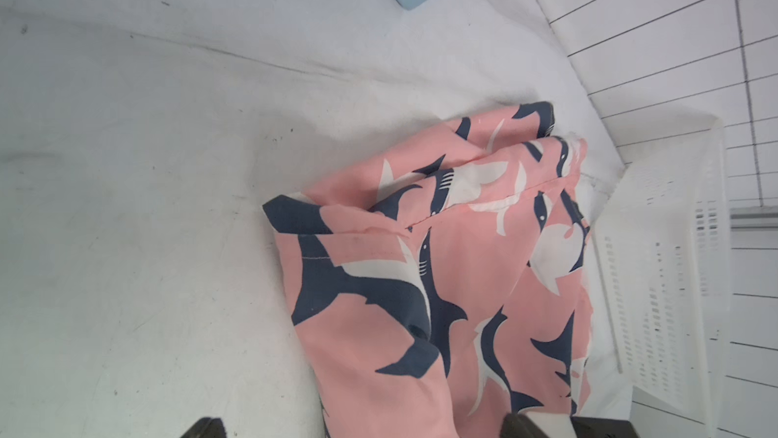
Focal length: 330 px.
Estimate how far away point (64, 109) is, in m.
0.127
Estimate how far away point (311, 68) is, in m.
0.191
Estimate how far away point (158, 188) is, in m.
0.147
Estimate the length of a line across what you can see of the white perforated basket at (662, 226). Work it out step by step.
Physical span ≈ 33.9 cm
Opposite edges: (660, 149), (664, 401)
Span in pixels = √((664 - 660)² + (401 - 149)²) = 252 px
